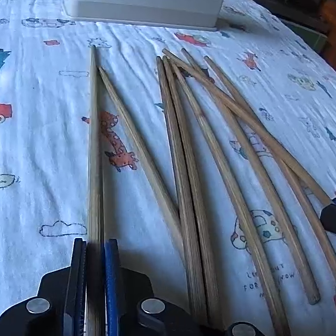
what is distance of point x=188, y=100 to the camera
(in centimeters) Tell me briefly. From the viewpoint of this photo, point x=188, y=100 is 22.0 cm away.
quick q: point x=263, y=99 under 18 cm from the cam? Nope
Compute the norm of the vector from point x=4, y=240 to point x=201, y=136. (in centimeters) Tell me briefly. The distance separating point x=4, y=240 and point x=201, y=136 is roughly 13.9 cm.
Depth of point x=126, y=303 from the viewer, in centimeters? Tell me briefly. The camera sees point x=126, y=303 at a depth of 8.2 cm.
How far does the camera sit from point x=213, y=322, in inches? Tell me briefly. Looking through the camera, point x=213, y=322 is about 4.7 in away.
